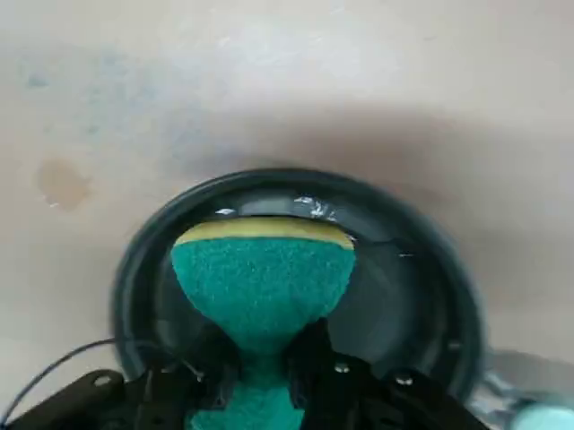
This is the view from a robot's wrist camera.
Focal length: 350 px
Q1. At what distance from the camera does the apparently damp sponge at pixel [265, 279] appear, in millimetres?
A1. 124 mm

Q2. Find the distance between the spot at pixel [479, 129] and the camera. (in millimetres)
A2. 137 mm

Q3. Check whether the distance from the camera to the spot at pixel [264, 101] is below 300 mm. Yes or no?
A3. Yes

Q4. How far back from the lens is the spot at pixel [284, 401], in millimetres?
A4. 129 mm

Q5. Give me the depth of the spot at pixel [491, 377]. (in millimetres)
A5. 149 mm

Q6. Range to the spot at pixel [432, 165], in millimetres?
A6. 144 mm

